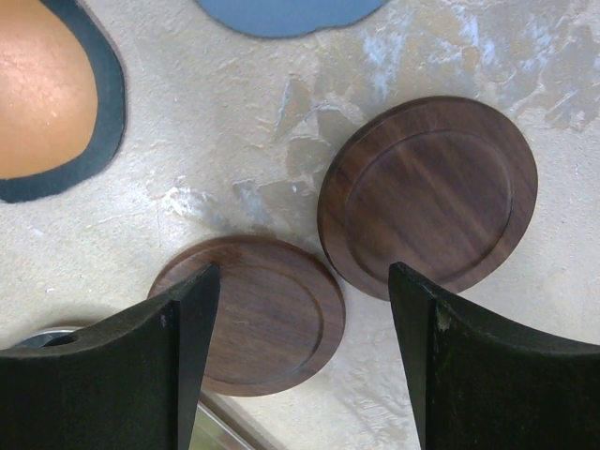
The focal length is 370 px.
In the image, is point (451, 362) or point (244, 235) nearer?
point (451, 362)

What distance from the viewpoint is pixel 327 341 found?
17.7 cm

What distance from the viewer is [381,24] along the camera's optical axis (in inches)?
4.81

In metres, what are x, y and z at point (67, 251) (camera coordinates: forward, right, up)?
(0.150, -0.098, -0.009)

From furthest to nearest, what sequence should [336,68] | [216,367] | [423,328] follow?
[216,367] > [336,68] > [423,328]

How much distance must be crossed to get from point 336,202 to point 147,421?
9.5cm

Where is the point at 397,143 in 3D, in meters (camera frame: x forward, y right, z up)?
(0.137, 0.034, 0.032)

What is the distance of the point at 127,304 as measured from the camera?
0.163 metres

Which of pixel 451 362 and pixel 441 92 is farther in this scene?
pixel 441 92

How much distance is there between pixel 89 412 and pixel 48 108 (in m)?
0.108

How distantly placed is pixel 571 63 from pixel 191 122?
5.50 inches

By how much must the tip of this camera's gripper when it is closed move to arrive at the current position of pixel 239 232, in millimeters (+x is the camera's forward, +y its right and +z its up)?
(2, -26, 15)

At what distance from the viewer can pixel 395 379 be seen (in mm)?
200

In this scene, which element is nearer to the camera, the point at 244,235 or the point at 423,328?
the point at 423,328

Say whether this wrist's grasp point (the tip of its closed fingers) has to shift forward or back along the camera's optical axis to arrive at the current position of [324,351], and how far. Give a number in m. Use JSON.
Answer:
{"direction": "forward", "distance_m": 0.029}

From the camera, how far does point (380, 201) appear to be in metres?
0.146

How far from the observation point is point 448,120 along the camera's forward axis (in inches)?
5.31

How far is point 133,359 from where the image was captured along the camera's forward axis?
0.251ft

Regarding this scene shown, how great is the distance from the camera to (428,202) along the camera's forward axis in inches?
5.85

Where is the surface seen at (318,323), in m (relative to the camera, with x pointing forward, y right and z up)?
(0.171, 0.006, -0.044)

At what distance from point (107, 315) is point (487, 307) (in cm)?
18.1

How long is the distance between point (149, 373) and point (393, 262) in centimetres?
10.7

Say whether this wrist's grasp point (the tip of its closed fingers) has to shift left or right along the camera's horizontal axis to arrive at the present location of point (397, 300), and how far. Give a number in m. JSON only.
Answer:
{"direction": "right", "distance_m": 0.035}

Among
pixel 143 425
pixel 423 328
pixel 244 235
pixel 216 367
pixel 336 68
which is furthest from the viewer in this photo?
pixel 216 367

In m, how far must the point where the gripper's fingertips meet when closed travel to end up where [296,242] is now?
0.013

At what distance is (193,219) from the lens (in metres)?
0.148

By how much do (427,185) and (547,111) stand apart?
5.3cm
